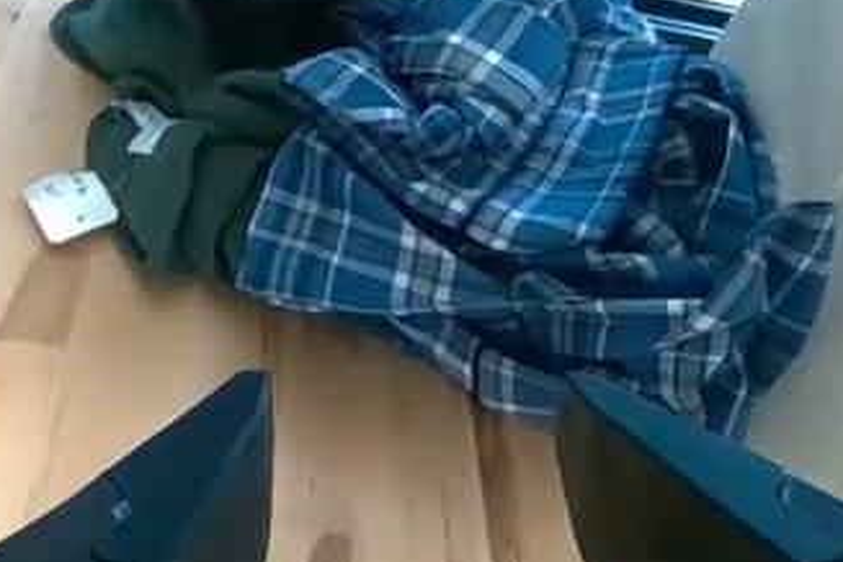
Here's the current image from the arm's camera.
Going 20 centimeters along the direction the fingers point: short of the white tag still?
Yes
Lateral offset, tool tip to the white tag?
Left 15.2 centimeters
